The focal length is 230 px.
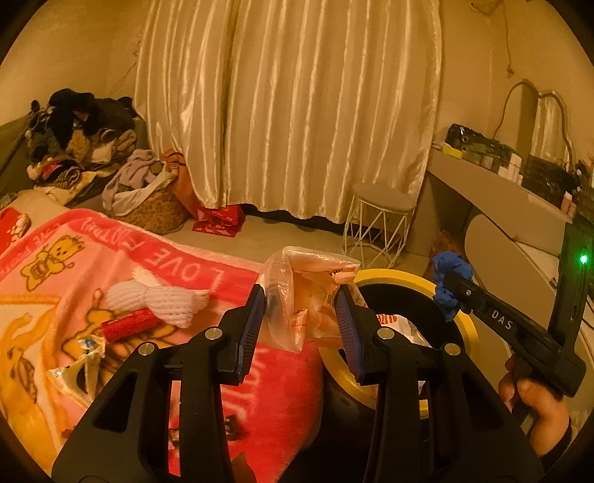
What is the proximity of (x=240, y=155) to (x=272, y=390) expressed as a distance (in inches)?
55.25

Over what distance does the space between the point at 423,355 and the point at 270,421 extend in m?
0.206

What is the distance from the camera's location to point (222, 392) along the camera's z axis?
20.0cm

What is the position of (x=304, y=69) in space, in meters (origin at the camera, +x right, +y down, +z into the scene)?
(0.039, -0.955, 1.059)

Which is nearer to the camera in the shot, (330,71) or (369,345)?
(369,345)

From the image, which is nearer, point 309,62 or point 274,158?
point 309,62

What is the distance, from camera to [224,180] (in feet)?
4.747

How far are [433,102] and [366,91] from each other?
0.413 metres

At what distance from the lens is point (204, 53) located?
996mm

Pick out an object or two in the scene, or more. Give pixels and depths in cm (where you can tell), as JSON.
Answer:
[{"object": "crumpled blue glove", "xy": [452, 262], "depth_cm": 19.0}, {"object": "crinkly clear plastic bag", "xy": [304, 293]}, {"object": "bin", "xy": [393, 276], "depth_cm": 38.8}, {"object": "shiny torn wrapper", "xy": [80, 368]}, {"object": "fuzzy pink blanket", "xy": [178, 260], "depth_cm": 38.1}, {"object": "small red roll", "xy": [128, 323], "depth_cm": 21.8}]

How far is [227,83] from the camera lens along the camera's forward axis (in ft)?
3.764

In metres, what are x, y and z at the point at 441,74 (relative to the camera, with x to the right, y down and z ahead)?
(0.898, -1.000, 0.933)

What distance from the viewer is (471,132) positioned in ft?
3.064

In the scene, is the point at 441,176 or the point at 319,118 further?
the point at 319,118

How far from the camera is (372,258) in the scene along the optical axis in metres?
1.359

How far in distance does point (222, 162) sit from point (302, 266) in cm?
144.9

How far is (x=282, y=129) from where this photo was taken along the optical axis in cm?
127.3

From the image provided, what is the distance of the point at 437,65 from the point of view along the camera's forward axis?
33.99 inches
